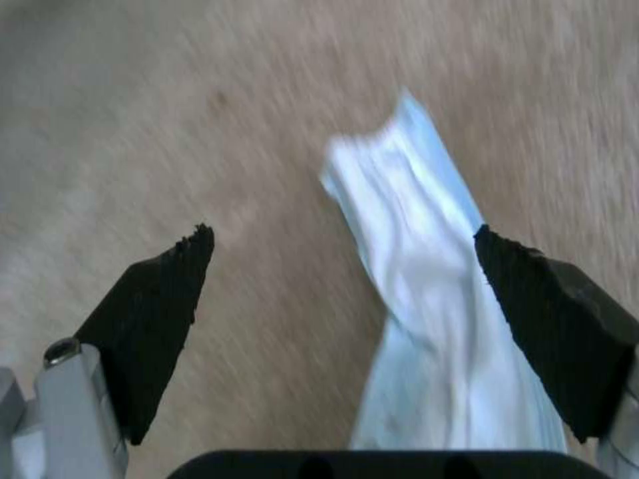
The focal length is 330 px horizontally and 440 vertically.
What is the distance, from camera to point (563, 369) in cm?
8.4
